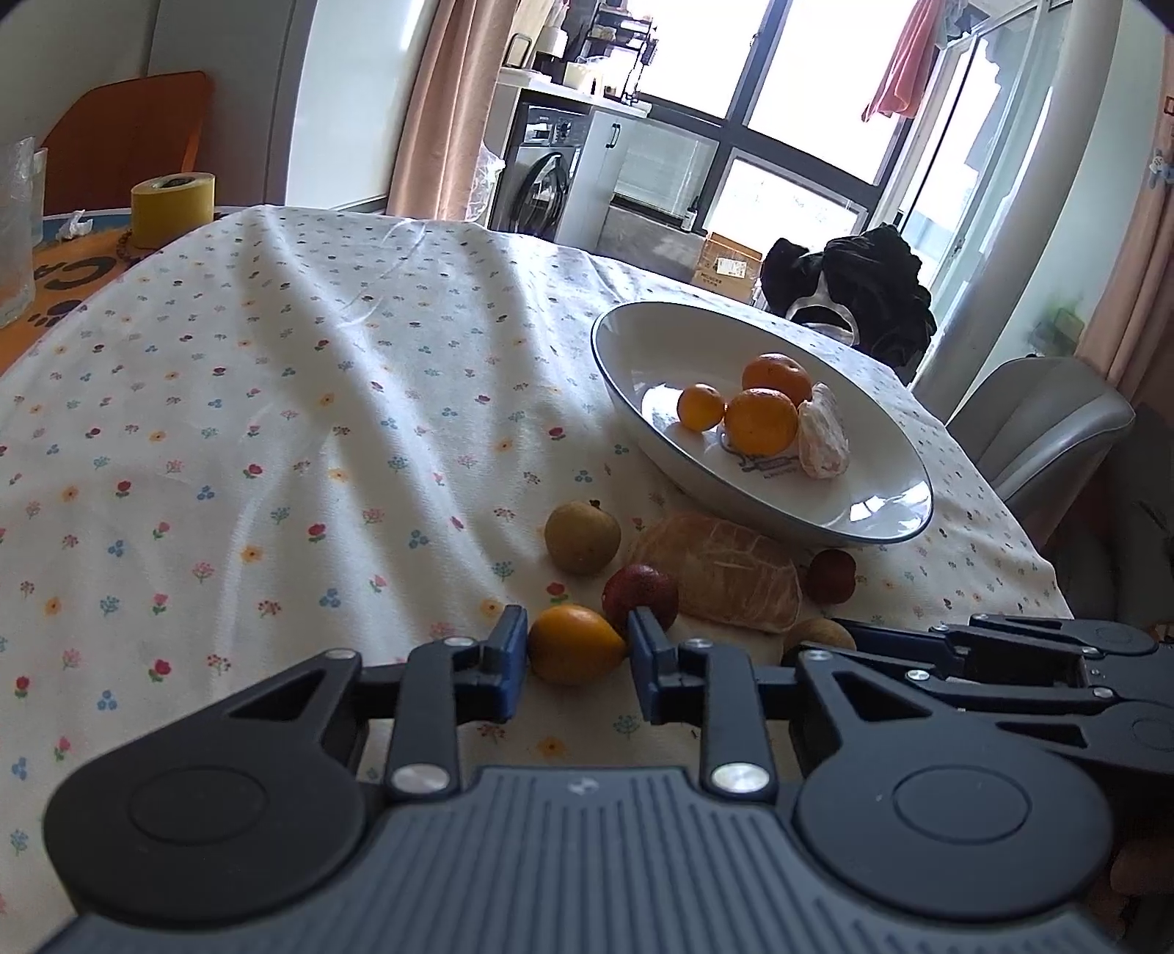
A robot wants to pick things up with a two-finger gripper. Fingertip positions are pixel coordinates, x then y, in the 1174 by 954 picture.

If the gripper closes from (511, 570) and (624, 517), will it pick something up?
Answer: Yes

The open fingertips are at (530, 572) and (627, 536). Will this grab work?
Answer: No

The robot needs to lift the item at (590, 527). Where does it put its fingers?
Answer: [[529, 489], [633, 617]]

